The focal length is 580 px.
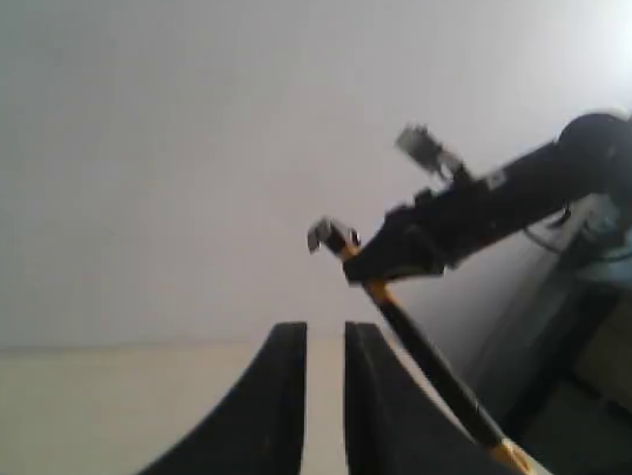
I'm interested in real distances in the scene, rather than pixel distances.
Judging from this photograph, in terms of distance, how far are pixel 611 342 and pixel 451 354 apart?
8.446 feet

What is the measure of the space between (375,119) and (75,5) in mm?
404

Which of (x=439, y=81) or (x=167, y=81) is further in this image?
(x=439, y=81)

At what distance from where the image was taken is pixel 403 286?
106.3 cm

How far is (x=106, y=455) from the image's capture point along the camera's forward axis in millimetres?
534

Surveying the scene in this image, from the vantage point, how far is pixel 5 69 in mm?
450

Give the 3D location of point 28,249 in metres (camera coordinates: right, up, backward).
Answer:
(-0.266, -0.011, -0.547)

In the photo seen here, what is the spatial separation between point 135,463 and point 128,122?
0.51m

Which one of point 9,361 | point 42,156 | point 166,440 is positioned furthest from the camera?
point 9,361

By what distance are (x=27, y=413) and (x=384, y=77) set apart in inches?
21.02

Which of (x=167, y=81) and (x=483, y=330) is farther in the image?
(x=483, y=330)

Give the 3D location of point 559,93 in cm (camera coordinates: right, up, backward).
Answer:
(44.5, 26.3, -104.5)

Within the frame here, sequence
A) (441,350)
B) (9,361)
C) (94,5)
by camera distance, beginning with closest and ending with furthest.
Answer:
(94,5) < (9,361) < (441,350)

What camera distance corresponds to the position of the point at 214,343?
0.79 m

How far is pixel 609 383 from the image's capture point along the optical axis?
3465 millimetres

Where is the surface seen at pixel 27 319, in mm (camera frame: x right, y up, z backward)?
(-286, -80, -588)

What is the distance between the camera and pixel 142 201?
595 mm

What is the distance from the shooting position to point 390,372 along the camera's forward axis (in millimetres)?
96

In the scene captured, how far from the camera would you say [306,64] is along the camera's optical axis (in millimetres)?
632

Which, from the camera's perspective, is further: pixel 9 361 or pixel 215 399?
pixel 9 361

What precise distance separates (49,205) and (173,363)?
0.27 metres

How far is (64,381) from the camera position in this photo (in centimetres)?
60.0

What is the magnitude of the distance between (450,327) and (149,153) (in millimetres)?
911
